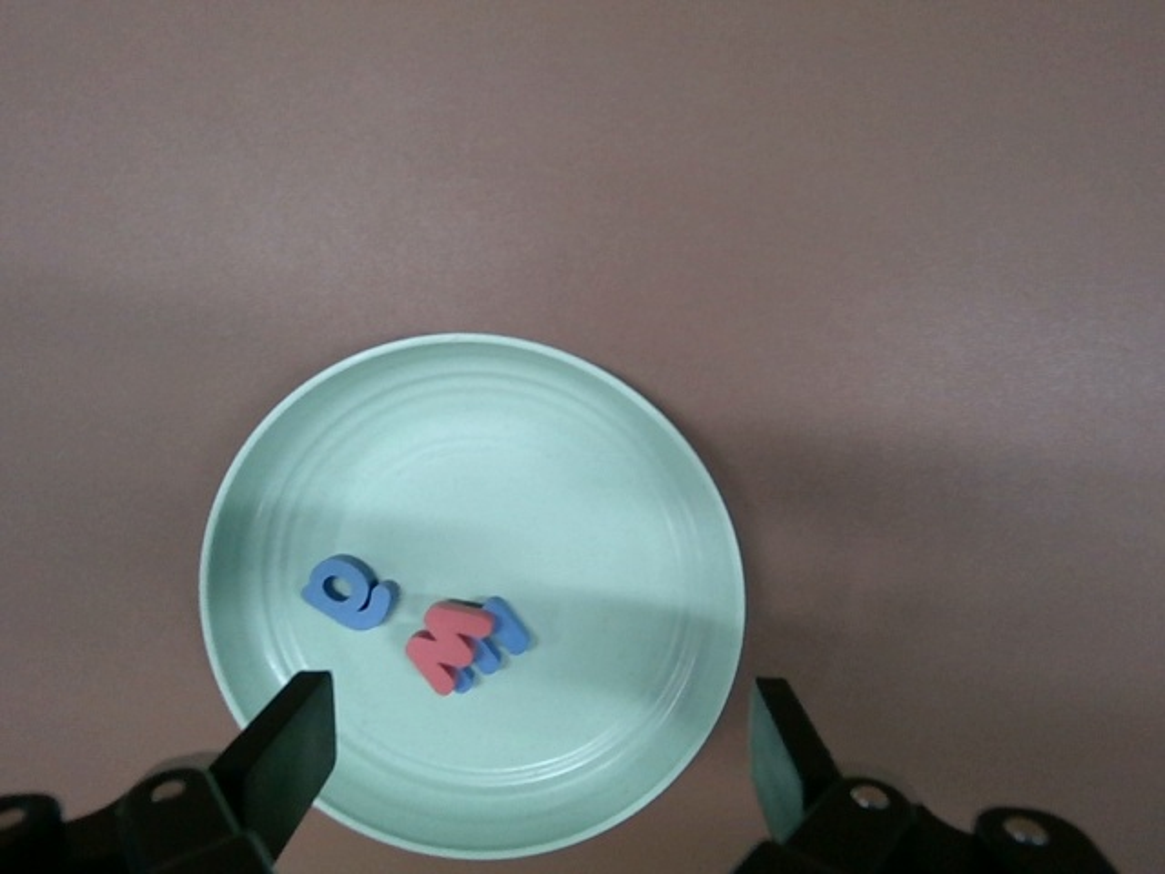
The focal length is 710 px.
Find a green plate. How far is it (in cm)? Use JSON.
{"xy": [479, 465], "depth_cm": 27.2}
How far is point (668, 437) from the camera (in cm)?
24.4
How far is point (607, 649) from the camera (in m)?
0.279
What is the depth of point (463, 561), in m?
0.277
